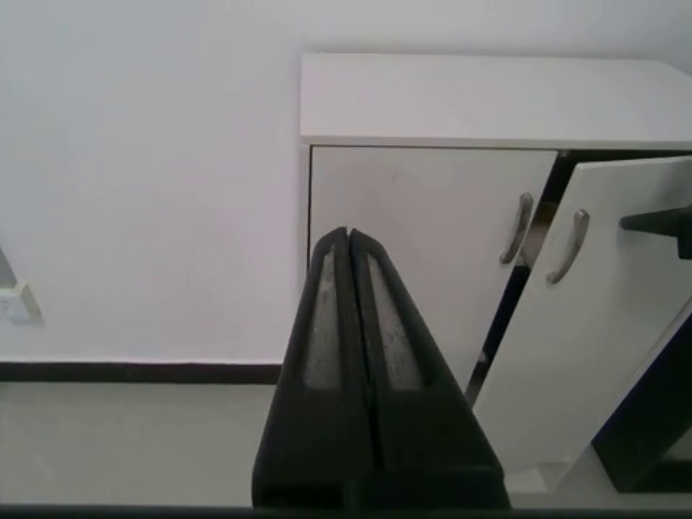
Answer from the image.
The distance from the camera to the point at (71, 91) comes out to 25.6 in.
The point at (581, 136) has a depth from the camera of 18.4 in.
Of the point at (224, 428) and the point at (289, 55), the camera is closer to the point at (289, 55).
